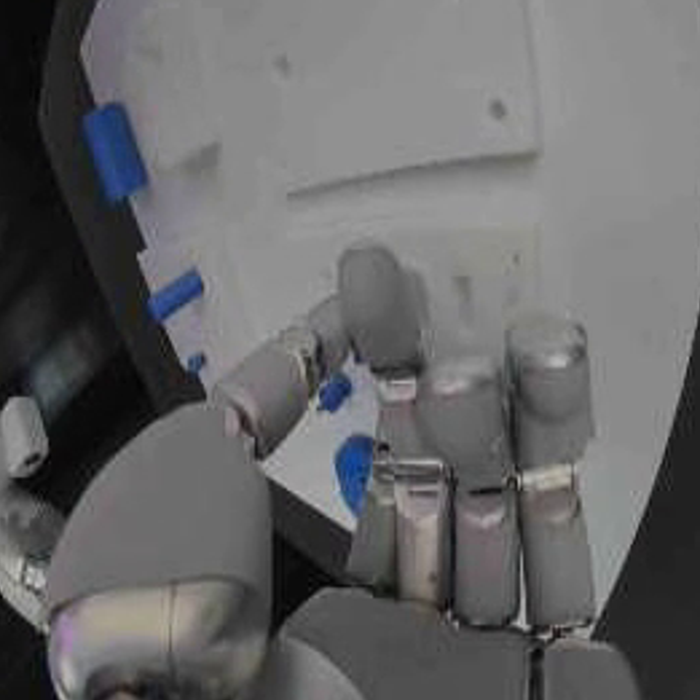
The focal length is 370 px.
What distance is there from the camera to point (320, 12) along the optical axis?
0.110 m

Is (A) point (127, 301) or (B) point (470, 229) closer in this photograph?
(B) point (470, 229)

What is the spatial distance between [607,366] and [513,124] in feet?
0.236

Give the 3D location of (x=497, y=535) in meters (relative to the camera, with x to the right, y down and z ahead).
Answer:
(0.037, 0.037, 0.083)

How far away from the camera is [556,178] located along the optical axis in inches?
3.83

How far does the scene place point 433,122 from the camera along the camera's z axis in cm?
10.7

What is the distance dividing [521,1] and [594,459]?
0.133 meters

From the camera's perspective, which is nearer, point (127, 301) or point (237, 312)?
point (237, 312)

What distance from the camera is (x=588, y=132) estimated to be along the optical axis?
8.6 centimetres

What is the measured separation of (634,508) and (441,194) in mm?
131

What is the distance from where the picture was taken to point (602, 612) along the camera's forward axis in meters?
0.161

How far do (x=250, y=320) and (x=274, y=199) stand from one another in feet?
0.266

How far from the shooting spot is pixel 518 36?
81 mm

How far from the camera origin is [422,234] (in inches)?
4.93

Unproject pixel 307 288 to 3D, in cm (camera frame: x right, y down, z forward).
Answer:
(-2.1, -2.5, 18.1)

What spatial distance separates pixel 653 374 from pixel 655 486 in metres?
0.047

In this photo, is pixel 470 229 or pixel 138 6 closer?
pixel 470 229

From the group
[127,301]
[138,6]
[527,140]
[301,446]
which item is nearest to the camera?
[527,140]

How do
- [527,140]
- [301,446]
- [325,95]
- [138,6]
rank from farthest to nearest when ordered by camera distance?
[301,446] → [138,6] → [325,95] → [527,140]

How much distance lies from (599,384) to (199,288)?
0.746ft

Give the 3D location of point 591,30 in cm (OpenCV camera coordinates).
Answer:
(6.6, -7.1, 7.4)

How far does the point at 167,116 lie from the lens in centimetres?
16.5

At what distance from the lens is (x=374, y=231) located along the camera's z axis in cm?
13.8
